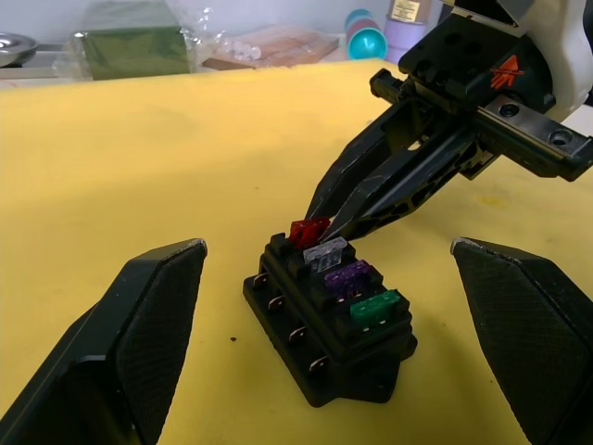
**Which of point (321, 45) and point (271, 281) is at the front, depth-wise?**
point (271, 281)

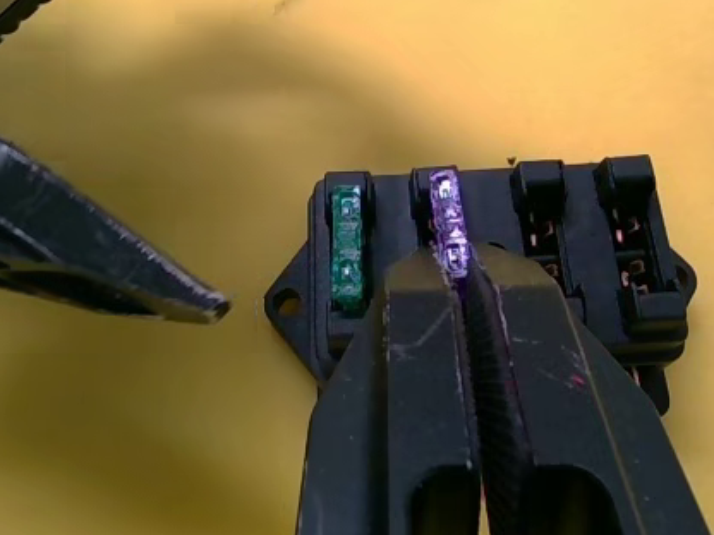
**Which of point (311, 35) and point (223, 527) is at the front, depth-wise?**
point (223, 527)

